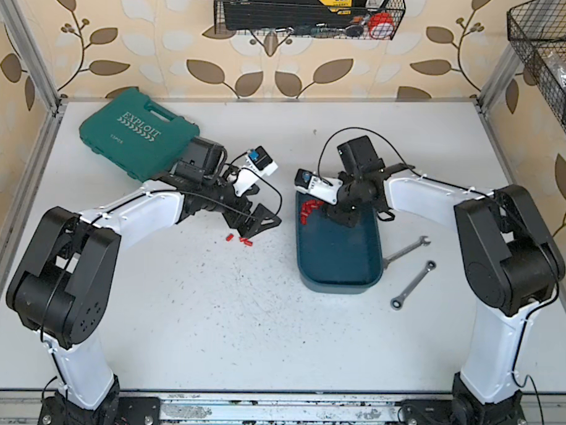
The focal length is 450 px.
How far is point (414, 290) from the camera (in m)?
0.90
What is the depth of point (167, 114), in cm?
116.5
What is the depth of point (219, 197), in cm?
79.6
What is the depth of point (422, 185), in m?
0.66
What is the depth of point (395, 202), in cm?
71.9
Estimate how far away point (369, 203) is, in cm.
76.5
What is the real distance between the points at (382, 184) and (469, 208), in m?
0.19
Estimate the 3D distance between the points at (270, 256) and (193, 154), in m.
0.33
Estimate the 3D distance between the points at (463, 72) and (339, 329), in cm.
75.3
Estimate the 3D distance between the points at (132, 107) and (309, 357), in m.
0.71
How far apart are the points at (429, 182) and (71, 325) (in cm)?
50.6
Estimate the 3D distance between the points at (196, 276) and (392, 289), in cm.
39.1
